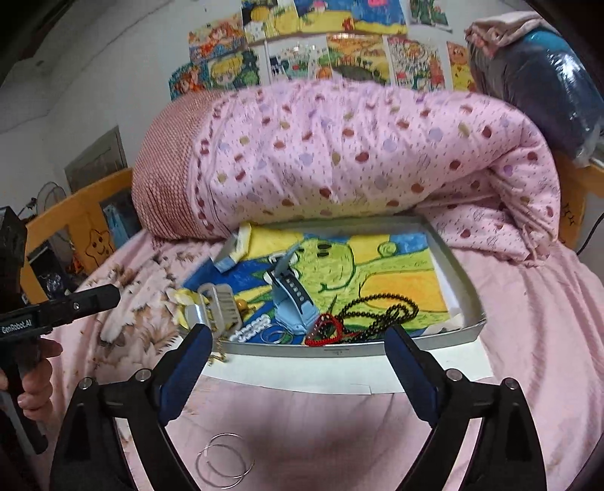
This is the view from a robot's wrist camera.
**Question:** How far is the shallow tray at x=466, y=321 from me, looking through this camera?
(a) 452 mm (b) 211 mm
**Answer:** (b) 211 mm

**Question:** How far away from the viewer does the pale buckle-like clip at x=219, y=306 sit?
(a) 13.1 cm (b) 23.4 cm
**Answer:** (b) 23.4 cm

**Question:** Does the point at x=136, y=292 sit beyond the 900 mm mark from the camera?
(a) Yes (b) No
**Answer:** (b) No

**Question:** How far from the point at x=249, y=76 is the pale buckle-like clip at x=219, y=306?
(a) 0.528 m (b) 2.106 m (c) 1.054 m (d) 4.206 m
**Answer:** (c) 1.054 m

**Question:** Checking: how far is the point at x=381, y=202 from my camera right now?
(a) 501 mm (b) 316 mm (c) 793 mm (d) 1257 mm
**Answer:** (b) 316 mm

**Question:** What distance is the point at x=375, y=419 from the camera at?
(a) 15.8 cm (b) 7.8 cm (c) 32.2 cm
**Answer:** (a) 15.8 cm

